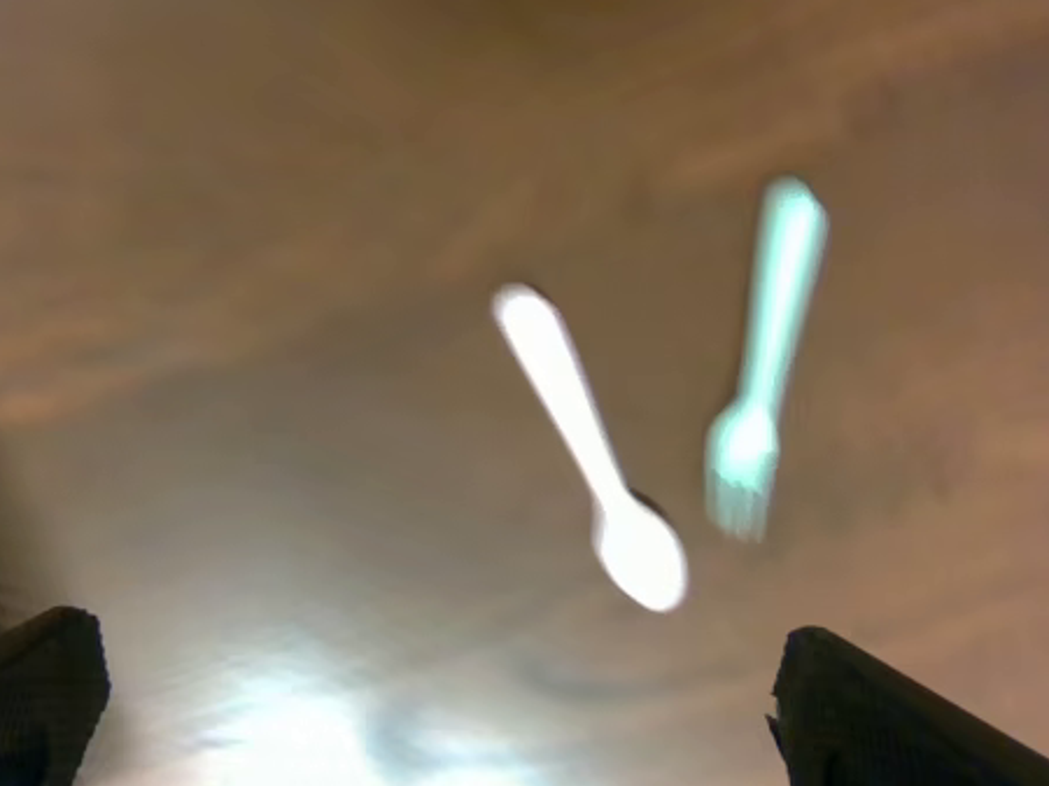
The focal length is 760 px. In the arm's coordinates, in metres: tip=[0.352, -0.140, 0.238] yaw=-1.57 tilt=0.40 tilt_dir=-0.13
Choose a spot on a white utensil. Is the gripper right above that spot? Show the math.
White utensil: at (639, 551)
Where the gripper would land: (407, 457)
Gap right in the picture ≈ 0.107 m
Gap up in the picture ≈ -0.044 m
Picture right, in the arm's axes = (cos(yaw), sin(yaw)) = (cos(-1.57), sin(-1.57)) = (0.001, -1.000)
Picture up, in the arm's axes = (-sin(yaw), cos(yaw)) = (1.000, 0.001)
Move = gap right * picture right + gap up * picture up = 0.107 * (0.001, -1.000) + (-0.044) * (1.000, 0.001) = (-0.044, -0.107) m
New position = tip + move = (0.352, -0.140) + (-0.044, -0.107) = (0.308, -0.247) m
Distance to move = sqrt((-0.044)^2 + (-0.107)^2) = 0.116 m
Lined up (within 0.02 m)? 0.116 >= 0.02, so no
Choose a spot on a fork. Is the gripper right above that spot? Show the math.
Fork: at (796, 225)
Where the gripper would land: (407, 457)
Gap right in the picture ≈ 0.176 m
Gap up in the picture ≈ 0.106 m
Picture right, in the arm's axes = (cos(yaw), sin(yaw)) = (cos(-1.57), sin(-1.57)) = (0.001, -1.000)
Picture up, in the arm's axes = (-sin(yaw), cos(yaw)) = (1.000, 0.001)
Move = gap right * picture right + gap up * picture up = 0.176 * (0.001, -1.000) + 0.106 * (1.000, 0.001) = (0.106, -0.176) m
New position = tip + move = (0.352, -0.140) + (0.106, -0.176) = (0.458, -0.316) m
Distance to move = sqrt(0.106^2 + (-0.176)^2) = 0.205 m
Lined up (within 0.02 m)? 0.205 >= 0.02, so no
